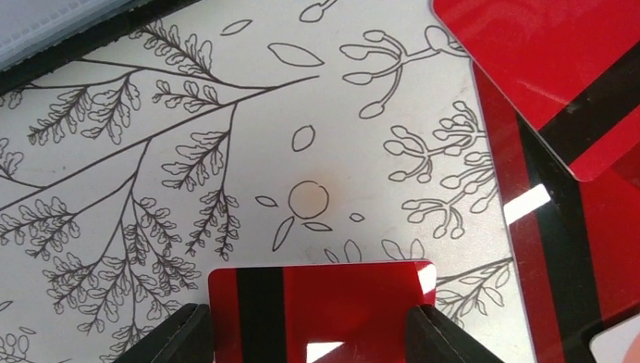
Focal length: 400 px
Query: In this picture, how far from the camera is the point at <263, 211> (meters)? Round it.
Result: The depth of the point at <263, 211> is 0.09 m.
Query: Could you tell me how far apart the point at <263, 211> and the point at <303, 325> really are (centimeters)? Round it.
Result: The direct distance between the point at <263, 211> and the point at <303, 325> works out to 3 cm.
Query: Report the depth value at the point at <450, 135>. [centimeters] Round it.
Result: Measured from the camera, the point at <450, 135> is 9 cm away.
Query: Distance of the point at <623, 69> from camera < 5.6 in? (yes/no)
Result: Yes
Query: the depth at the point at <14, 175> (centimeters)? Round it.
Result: The distance between the lens and the point at <14, 175> is 8 cm.
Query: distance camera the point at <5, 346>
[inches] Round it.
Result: The depth of the point at <5, 346> is 4 in.
